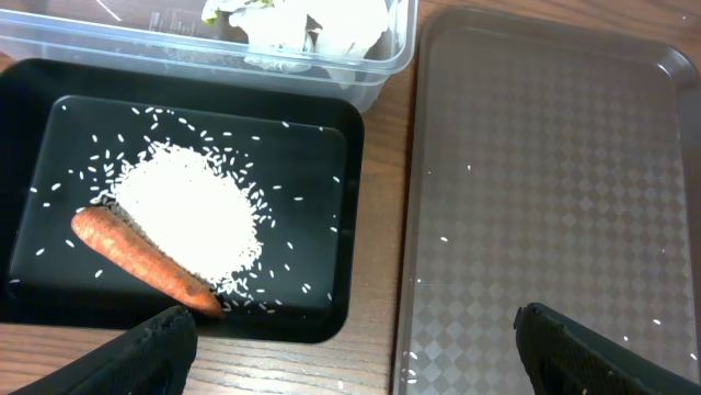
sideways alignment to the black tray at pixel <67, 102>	Left: 24.1 cm.
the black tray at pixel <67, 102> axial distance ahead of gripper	23.0 cm.
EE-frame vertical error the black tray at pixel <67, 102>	Up: 1.4 cm.
